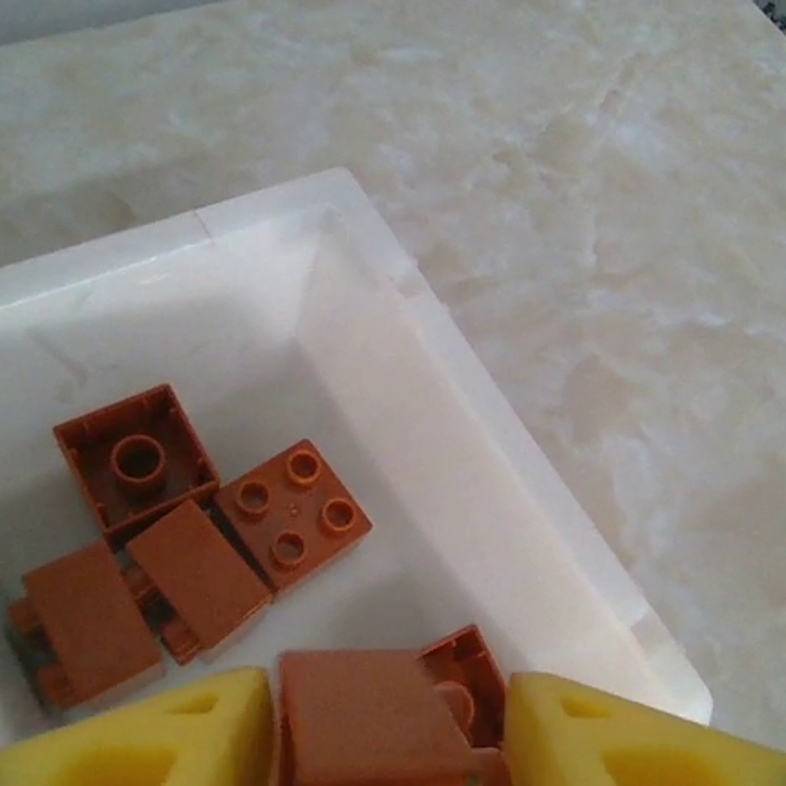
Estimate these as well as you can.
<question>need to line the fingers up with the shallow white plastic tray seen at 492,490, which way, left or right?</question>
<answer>right</answer>
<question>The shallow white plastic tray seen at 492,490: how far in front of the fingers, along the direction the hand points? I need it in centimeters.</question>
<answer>6.9 cm</answer>
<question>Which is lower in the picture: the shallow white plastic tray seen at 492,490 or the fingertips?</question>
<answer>the fingertips</answer>
